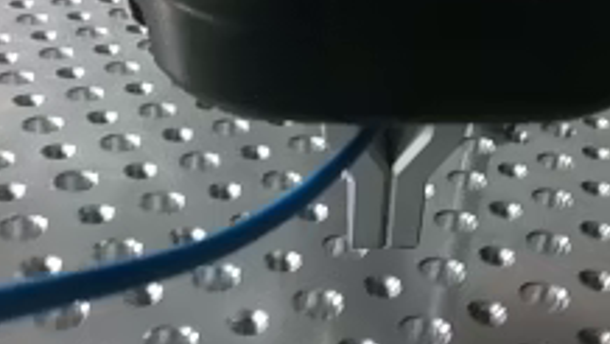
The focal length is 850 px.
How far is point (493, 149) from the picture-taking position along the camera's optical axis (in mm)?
219

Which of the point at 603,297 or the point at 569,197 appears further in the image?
the point at 569,197

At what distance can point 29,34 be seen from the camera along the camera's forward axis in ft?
0.835

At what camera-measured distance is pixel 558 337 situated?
153 mm

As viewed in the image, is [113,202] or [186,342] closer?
[186,342]

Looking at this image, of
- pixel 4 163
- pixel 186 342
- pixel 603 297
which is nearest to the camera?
pixel 186 342

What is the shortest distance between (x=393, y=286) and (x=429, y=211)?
0.101 feet

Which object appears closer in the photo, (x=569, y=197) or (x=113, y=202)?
(x=113, y=202)

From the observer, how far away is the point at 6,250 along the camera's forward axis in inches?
6.32

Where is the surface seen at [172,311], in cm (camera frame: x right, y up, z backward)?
(-2.3, -2.5, -14.9)

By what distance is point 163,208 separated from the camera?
182 millimetres

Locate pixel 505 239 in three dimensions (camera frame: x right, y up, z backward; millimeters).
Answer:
(43, -14, -180)

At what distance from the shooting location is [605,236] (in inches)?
7.42

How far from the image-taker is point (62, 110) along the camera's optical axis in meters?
0.214

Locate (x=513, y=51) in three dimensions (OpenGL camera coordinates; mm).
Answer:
(22, 13, -89)

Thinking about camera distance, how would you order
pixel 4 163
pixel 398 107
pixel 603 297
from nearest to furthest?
pixel 398 107, pixel 603 297, pixel 4 163

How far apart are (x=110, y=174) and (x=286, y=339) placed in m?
0.065

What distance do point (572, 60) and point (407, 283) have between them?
0.080m

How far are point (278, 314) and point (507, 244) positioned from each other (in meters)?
0.056

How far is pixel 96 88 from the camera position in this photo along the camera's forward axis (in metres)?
0.227

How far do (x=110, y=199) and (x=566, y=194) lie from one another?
105mm

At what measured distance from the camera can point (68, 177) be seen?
0.613 ft

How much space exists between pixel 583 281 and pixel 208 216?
0.078m
